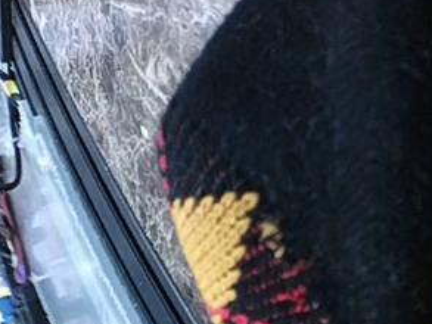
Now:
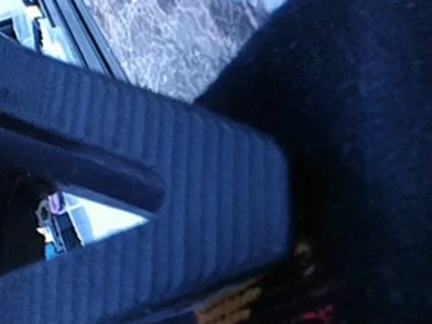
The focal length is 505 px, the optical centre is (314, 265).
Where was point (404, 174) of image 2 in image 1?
moved
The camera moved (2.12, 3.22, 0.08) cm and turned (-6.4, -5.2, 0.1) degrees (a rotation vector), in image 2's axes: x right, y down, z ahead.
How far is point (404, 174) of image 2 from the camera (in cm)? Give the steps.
Match in image 1: it moved, so can't triangulate
Estimated depth: about 5.5 cm
